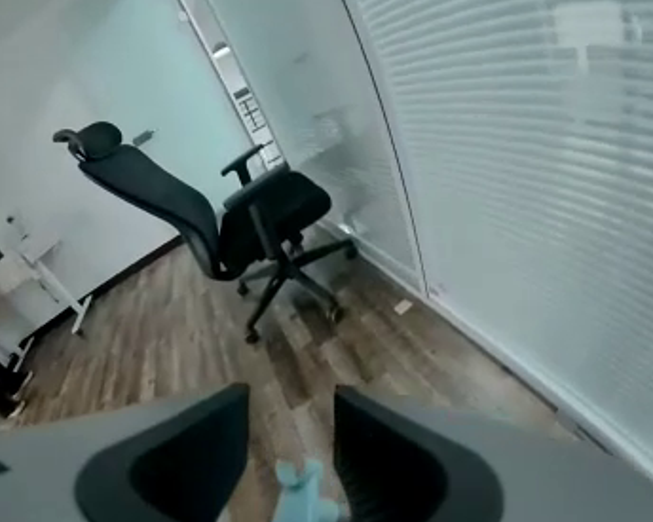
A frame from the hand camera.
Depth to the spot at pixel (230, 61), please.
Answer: Around 201.8 centimetres.
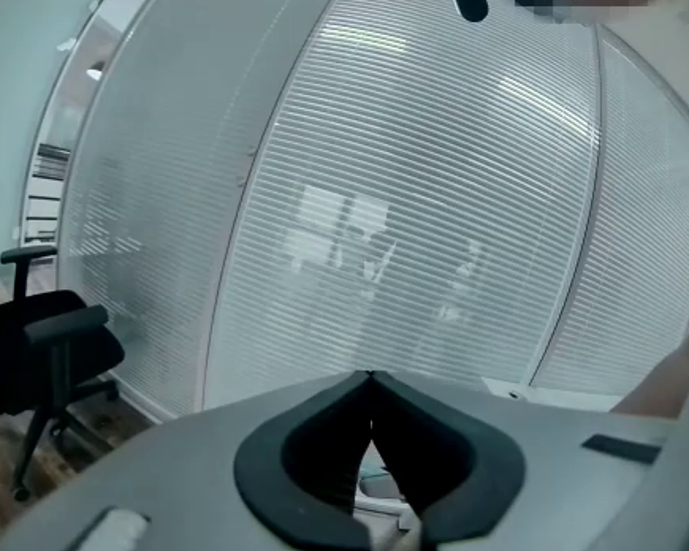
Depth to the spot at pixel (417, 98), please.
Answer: Around 59.1 centimetres.
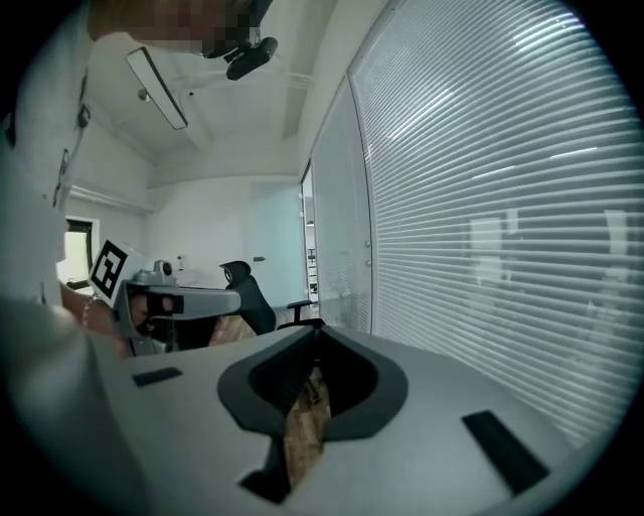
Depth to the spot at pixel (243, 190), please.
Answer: Around 236.1 centimetres.
